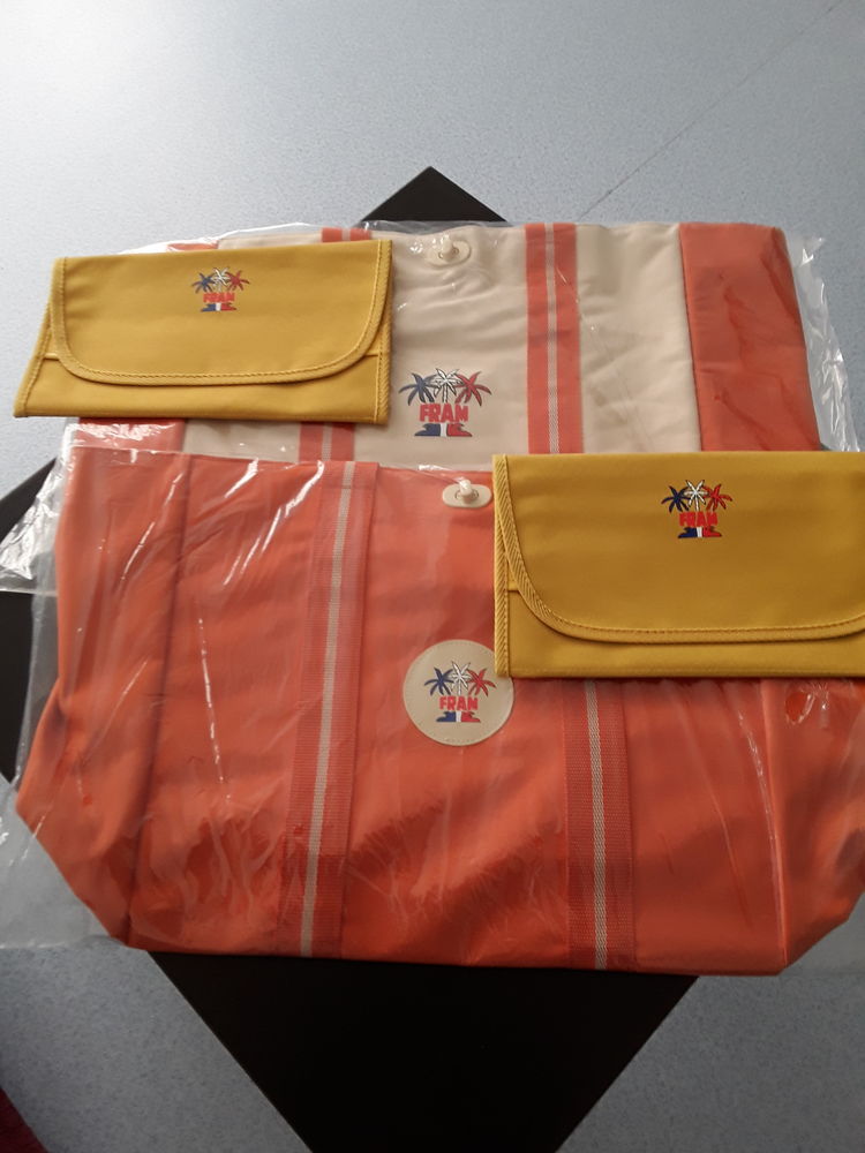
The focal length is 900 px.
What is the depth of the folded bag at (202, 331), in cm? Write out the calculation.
Edges: (40, 331), (390, 331)
Real size ≈ 25.2 cm
Size in the image = 390 − 40 = 350 px
Distance from the camera = focal length × real size / size in the image = 900 × 25.2 / 350 = 64.8 cm
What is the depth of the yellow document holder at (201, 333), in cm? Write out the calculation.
Edges: (40, 328), (391, 335)
Real size ≈ 25.3 cm
Size in the image = √((391 − 40)² + (335 − 328)²) = 351 px
Distance from the camera = focal length × real size / size in the image = 900 × 25.3 / 351 = 64.9 cm
